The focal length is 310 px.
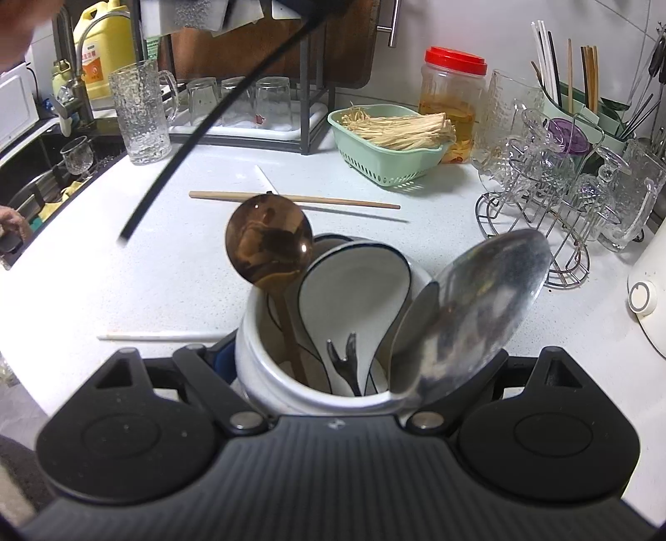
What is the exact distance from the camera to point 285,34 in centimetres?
37.3

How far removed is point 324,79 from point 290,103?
65 millimetres

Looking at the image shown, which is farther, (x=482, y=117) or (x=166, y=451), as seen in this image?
(x=482, y=117)

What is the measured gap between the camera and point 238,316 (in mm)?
230

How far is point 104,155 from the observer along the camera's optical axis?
524 mm

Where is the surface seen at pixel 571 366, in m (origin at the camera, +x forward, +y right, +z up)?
(0.066, 0.068, -0.032)

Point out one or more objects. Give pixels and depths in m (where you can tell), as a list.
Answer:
- bronze spoon (268, 244): 0.090 m
- white ceramic utensil jar (258, 357): 0.077 m
- white chopstick (165, 335): 0.212 m
- red-lidded jar (454, 91): 0.351 m
- sink (50, 178)
- wooden chopstick (294, 198)

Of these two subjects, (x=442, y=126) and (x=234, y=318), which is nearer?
(x=234, y=318)

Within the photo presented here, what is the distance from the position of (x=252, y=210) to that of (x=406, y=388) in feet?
0.21

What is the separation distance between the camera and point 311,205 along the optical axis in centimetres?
33.0

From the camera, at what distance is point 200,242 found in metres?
0.28

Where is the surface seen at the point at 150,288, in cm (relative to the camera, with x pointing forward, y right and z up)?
(24.1, -16.8, -2.9)

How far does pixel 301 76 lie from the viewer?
1.083 feet

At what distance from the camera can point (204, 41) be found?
395 millimetres

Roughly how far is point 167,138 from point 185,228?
0.22 metres

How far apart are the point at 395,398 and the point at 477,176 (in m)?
0.41

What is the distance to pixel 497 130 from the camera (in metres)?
0.36

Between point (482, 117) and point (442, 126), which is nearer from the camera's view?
point (442, 126)
